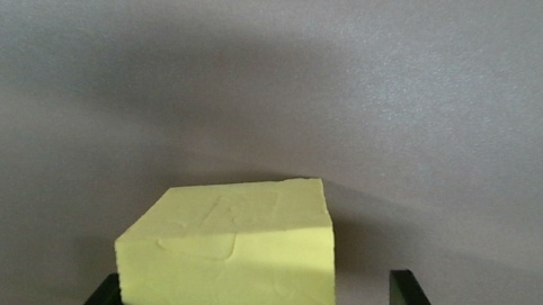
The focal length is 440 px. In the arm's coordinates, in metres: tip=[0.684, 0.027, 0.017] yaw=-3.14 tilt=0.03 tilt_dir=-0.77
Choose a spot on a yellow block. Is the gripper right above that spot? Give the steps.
Yellow block: pixel (231, 286)
Where the gripper would land: (262, 277)
Offset right in the image ≈ -0.005 m
Offset up in the image ≈ 0.017 m, after correcting for the viewing angle (in raw pixels, the point is below the landing spot)
Image right, in the arm's axes = (cos(yaw), sin(yaw)) = (cos(-3.14), sin(-3.14)) = (-1.000, -0.002)
Image up, in the arm's axes = (-sin(yaw), cos(yaw)) = (0.002, -1.000)
Move = offset right × image right + offset up × image up = -0.005 × (-1.000, -0.002) + 0.017 × (0.002, -1.000) = (0.005, -0.017) m
New position = tip + move = (0.684, 0.027) + (0.005, -0.017) = (0.689, 0.010) m
Distance to move = √(0.005² + (-0.017)²) = 0.018 m
Lined up (within 0.02 m)? 0.018 < 0.02, so yes
